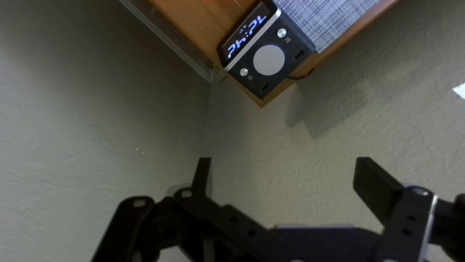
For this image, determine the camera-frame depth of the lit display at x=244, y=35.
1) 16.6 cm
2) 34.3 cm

2)

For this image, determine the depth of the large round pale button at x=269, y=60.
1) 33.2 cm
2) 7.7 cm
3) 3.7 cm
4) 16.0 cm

1)

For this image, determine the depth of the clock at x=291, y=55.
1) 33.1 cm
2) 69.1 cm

1)

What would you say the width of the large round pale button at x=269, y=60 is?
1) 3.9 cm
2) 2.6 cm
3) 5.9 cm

1)

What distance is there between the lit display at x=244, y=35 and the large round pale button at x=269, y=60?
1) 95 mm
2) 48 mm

2)

